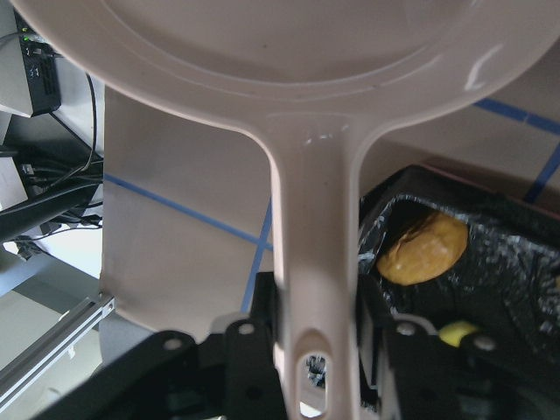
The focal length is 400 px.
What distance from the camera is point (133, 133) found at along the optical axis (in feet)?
1.563

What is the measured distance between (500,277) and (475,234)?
5.5cm

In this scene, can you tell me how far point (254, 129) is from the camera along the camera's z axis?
143 mm

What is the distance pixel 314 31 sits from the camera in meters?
0.178

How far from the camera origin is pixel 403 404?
8.0 centimetres

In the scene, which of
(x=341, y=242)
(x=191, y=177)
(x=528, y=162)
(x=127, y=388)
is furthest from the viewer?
(x=191, y=177)

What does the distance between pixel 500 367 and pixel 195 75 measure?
0.492ft

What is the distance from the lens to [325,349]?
0.140 m

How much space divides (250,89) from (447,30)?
0.288ft

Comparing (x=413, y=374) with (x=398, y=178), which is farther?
(x=398, y=178)

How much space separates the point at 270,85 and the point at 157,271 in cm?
43.1

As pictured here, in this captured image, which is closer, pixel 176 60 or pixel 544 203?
pixel 176 60

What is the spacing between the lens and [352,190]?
0.459 feet

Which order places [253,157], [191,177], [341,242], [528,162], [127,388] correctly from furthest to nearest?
[191,177], [253,157], [528,162], [341,242], [127,388]

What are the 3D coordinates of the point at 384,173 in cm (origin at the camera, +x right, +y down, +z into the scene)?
(10.1, -3.5, 40.6)

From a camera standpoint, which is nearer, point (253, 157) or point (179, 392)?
point (179, 392)

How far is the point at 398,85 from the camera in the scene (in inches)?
6.49

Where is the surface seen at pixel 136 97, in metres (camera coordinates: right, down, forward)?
(-0.051, -0.039, 0.141)

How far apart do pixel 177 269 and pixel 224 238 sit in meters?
0.095

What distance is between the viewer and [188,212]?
490 millimetres

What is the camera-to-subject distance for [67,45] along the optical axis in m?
0.134

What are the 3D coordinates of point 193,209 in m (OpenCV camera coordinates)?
(-0.108, 0.001, 0.486)

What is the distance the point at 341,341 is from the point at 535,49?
124 mm
